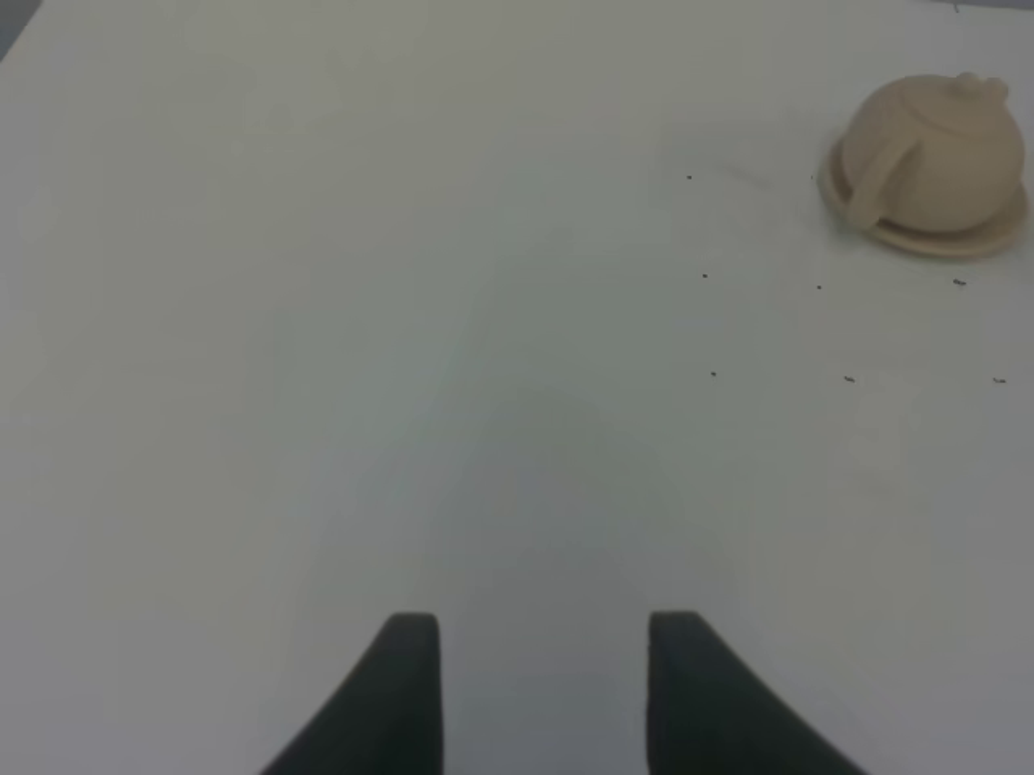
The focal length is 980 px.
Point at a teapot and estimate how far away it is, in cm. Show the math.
Pixel: (937, 154)
Endpoints: (927, 77), (936, 232)
Apparent span = sqrt((936 - 927)^2 + (232 - 77)^2) = 155 px
True span: about 6.7 cm
Distance = focal length * true span / apparent span = 980 * 6.7 / 155 = 42.4 cm
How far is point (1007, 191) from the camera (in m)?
0.437
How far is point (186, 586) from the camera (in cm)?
34.8
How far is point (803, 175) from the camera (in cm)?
49.7
